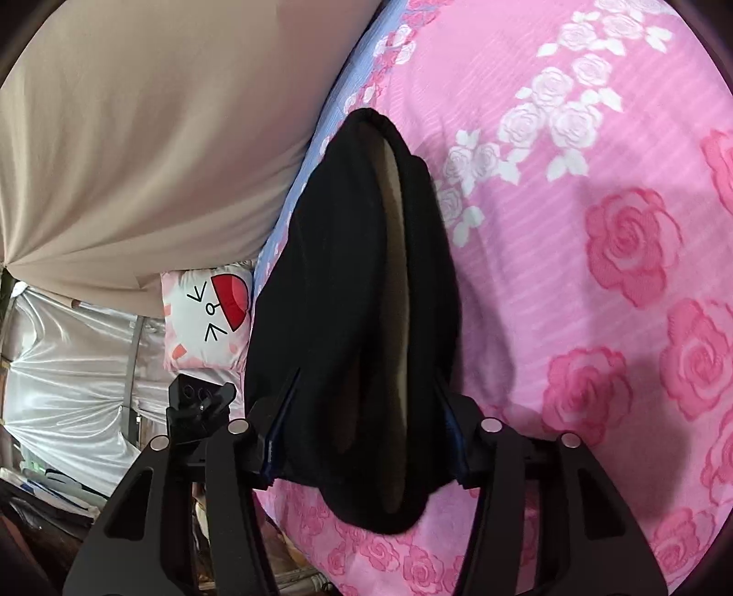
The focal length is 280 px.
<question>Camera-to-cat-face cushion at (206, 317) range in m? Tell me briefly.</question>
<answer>It's roughly 0.79m from the lens.</answer>
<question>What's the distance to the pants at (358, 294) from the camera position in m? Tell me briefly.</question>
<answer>It's roughly 0.09m from the lens.</answer>
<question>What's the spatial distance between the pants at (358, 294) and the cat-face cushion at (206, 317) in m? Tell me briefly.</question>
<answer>Looks like 0.86m.</answer>
